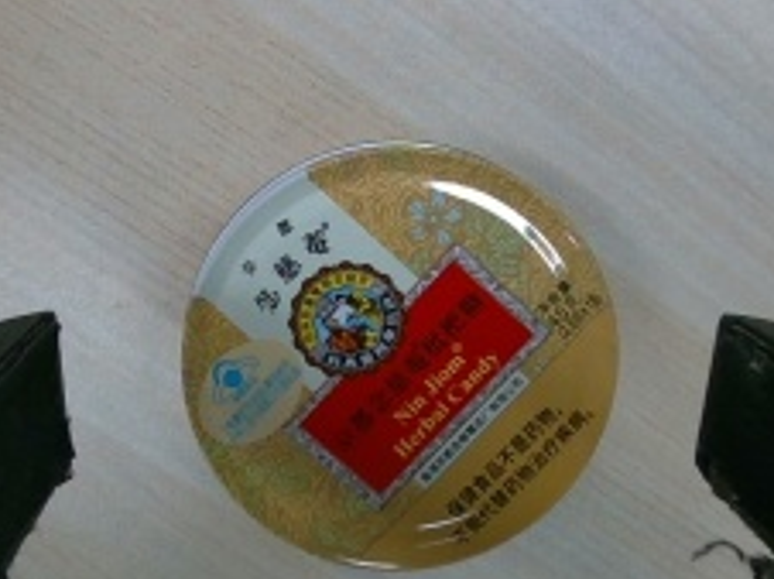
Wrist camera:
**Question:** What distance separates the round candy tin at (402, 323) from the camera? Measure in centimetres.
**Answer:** Looks like 11.7 centimetres.

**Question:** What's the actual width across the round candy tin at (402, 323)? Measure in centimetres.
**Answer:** Something like 6.9 centimetres.

